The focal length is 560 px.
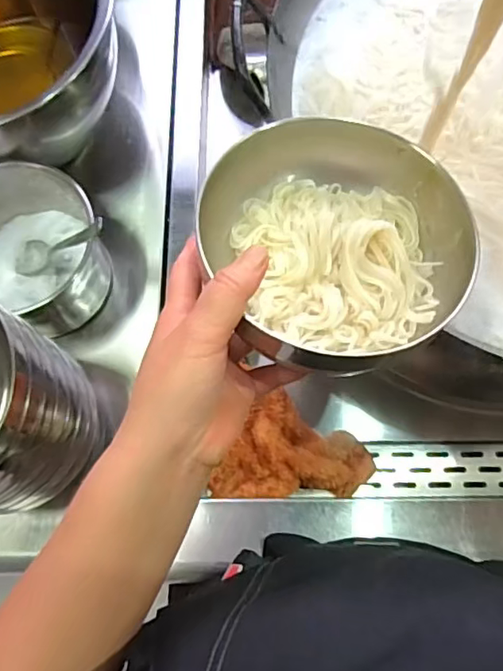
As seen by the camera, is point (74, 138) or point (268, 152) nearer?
point (268, 152)

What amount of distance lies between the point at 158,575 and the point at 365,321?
18.3 centimetres

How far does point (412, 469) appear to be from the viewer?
0.598 metres

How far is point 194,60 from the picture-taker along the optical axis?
682 millimetres

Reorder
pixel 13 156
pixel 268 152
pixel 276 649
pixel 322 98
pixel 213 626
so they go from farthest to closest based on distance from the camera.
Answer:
pixel 13 156 → pixel 322 98 → pixel 268 152 → pixel 213 626 → pixel 276 649

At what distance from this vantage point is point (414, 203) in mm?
363

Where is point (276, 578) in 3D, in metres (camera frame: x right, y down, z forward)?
(0.014, 0.137, 0.312)

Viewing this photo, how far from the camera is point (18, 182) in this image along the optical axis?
1.787ft

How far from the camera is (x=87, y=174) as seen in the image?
697 mm

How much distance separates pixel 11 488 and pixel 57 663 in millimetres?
282

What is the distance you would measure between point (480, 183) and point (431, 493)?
0.316m

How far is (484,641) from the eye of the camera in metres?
0.241

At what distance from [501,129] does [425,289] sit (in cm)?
23.8

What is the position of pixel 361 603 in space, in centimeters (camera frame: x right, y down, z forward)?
(5.4, 13.3, 27.3)

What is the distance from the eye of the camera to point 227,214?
339mm

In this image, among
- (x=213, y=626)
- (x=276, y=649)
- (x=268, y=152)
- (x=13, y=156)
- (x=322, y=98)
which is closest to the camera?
(x=276, y=649)

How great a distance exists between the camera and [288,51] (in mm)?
505

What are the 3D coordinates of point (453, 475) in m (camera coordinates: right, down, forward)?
(0.217, 0.150, 0.594)

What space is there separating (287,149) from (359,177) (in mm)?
52

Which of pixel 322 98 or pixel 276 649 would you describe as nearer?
pixel 276 649

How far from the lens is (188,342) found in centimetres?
27.1

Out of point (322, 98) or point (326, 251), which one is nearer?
point (326, 251)

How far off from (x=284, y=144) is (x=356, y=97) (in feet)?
0.702
